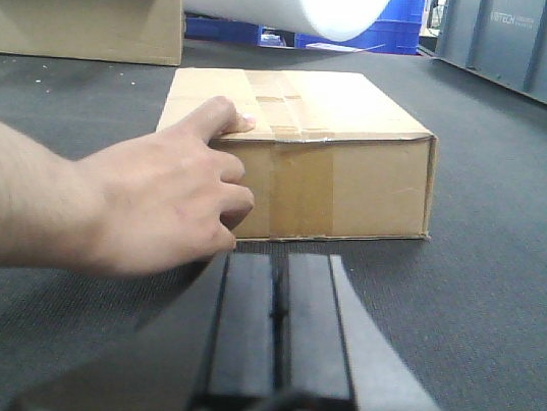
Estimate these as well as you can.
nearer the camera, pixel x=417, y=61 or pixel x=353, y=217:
pixel x=353, y=217
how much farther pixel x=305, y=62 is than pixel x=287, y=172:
70.8 cm
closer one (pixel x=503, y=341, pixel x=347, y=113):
pixel x=503, y=341
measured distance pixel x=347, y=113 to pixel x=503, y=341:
21.2 cm
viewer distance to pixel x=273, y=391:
7.8 cm
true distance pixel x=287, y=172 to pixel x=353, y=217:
6.9 cm
